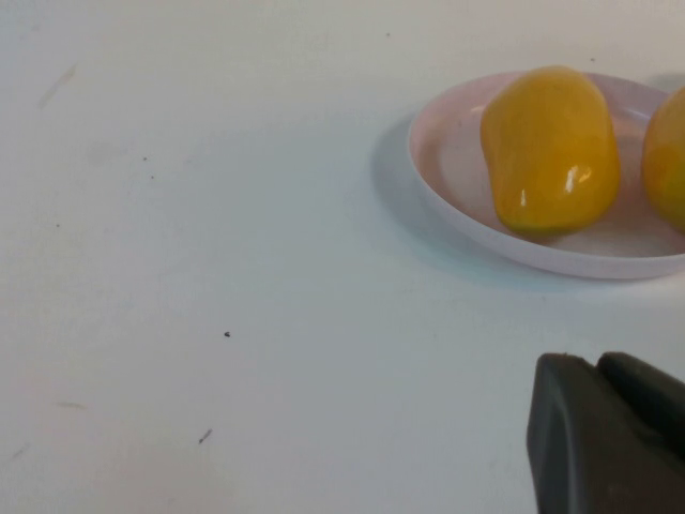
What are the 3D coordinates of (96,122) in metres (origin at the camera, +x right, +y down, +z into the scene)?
(-0.156, -0.092, 0.420)

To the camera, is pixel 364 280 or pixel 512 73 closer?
pixel 364 280

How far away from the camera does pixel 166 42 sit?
510 mm

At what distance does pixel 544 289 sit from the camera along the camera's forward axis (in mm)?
297

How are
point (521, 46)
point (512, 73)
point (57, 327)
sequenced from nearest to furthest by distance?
point (57, 327)
point (512, 73)
point (521, 46)

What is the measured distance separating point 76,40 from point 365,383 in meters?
0.405

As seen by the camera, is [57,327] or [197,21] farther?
[197,21]

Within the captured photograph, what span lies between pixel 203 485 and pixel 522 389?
0.126 m

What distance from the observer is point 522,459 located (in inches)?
9.19

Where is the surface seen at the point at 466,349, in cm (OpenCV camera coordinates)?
(5.4, 3.5, 27.2)

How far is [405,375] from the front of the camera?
26.3cm

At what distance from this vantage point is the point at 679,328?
27.8 centimetres

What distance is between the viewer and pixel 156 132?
16.09 inches

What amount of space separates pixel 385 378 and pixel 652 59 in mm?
351

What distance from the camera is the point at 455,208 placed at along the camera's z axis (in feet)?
1.014

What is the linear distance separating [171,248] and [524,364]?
17.7cm

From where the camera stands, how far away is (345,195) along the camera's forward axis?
355 mm

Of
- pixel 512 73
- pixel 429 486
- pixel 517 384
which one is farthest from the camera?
pixel 512 73

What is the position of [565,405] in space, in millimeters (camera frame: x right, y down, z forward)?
(32, 20, 91)

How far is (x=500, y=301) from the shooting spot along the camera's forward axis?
0.959 feet

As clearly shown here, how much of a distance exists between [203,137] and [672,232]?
0.269m

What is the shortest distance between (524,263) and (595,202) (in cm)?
4.2

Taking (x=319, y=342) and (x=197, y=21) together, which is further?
(x=197, y=21)
